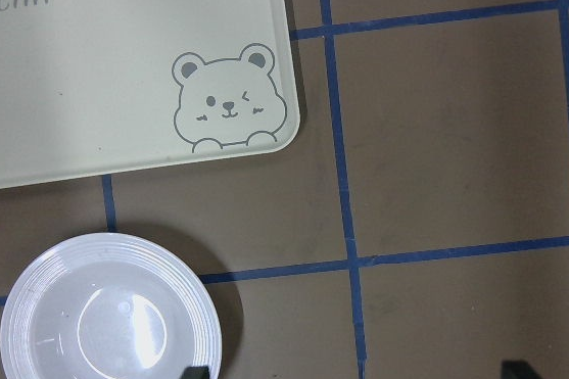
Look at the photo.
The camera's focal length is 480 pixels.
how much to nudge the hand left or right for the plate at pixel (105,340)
left: 0.235 meters
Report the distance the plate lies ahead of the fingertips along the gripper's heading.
0.325 meters
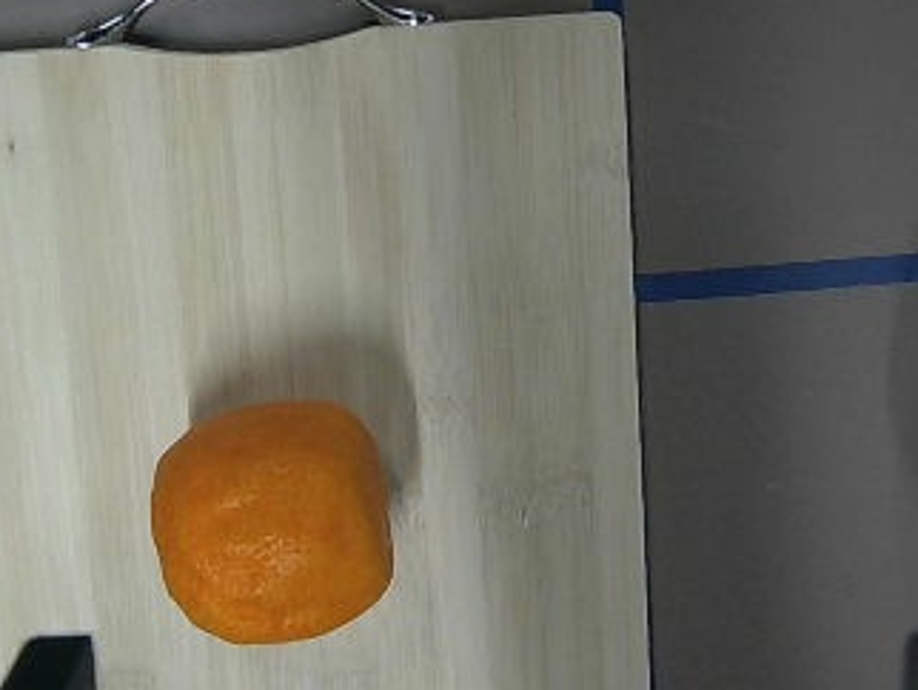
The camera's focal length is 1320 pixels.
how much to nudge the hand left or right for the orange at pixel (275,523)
left: 0.046 meters
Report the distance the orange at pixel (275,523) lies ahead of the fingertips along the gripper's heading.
0.210 meters
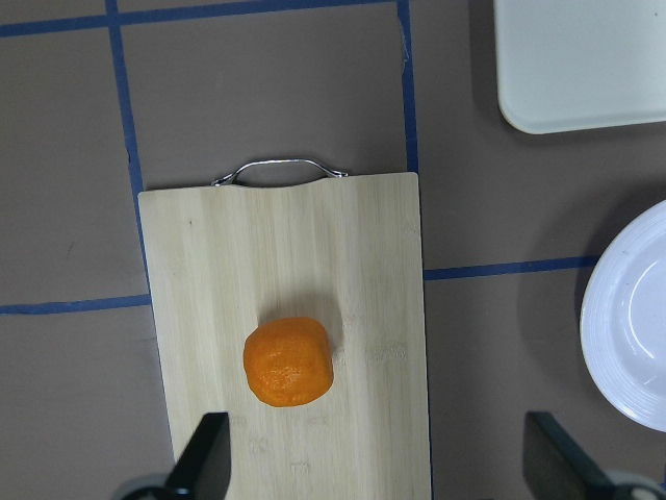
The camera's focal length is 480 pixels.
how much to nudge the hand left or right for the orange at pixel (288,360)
left: 0.050 meters
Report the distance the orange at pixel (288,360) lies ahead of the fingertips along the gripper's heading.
0.205 meters
